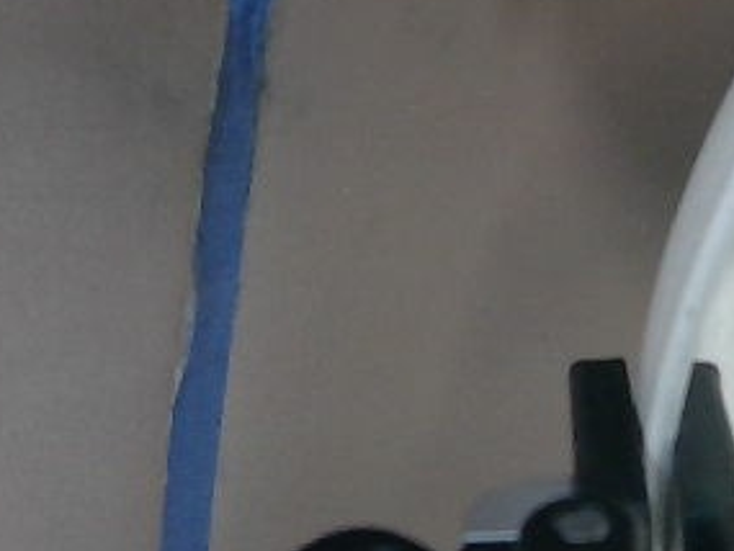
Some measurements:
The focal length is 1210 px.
Camera distance of point (x=493, y=505)?
approx. 0.124 meters

Who is nearer to the camera, point (x=47, y=3) or point (x=32, y=400)?
point (x=47, y=3)

Does the gap between the lens and point (x=495, y=441) exceed 0.2 meters? True or false?
true

What distance separates point (x=32, y=400) from point (x=495, y=441)?
approx. 0.100 meters

For this image, determine the depth of point (x=222, y=446).
approx. 0.263 meters

What's the depth to point (x=451, y=348)?
approx. 0.263 meters

